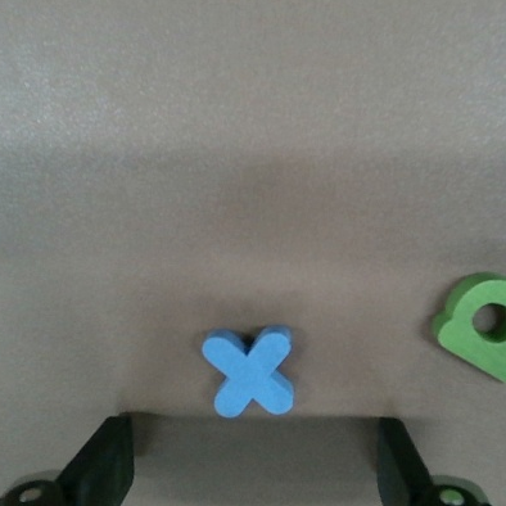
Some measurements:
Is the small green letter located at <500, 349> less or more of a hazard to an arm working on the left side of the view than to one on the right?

Less

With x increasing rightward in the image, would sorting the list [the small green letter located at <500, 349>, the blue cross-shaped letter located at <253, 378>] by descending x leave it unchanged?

Yes

